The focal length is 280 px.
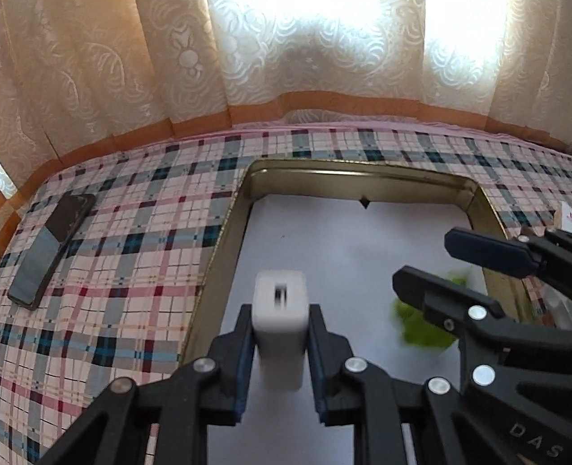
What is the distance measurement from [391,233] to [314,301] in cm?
8.6

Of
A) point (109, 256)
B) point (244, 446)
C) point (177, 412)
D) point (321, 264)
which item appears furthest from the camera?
point (109, 256)

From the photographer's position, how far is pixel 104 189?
11.59 inches

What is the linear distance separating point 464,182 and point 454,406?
195mm

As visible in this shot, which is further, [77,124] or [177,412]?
[77,124]

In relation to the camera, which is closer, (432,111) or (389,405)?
(389,405)

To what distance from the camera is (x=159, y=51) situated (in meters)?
0.25

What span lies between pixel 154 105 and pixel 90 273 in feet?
0.79

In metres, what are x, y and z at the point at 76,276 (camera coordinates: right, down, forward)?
(-0.201, 0.040, 0.205)

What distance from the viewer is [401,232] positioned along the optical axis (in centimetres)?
20.9

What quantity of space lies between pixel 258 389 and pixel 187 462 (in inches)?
4.35

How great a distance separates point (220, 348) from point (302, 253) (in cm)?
12.3

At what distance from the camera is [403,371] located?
14.3 centimetres

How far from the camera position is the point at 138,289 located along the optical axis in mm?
197

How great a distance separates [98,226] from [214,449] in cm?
24.9

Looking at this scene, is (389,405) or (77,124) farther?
(77,124)

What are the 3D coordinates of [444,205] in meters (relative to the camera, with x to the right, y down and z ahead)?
(0.143, -0.026, 0.216)

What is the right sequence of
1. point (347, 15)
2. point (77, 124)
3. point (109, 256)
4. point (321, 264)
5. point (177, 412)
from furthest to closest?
1. point (77, 124)
2. point (347, 15)
3. point (109, 256)
4. point (321, 264)
5. point (177, 412)

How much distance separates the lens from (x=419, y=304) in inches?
4.26

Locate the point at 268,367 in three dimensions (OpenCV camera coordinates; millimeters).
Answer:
(-7, 59, 109)

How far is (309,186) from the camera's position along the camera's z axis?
0.23 m

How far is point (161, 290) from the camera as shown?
19.7 centimetres

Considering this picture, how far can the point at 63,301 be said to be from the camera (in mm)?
187
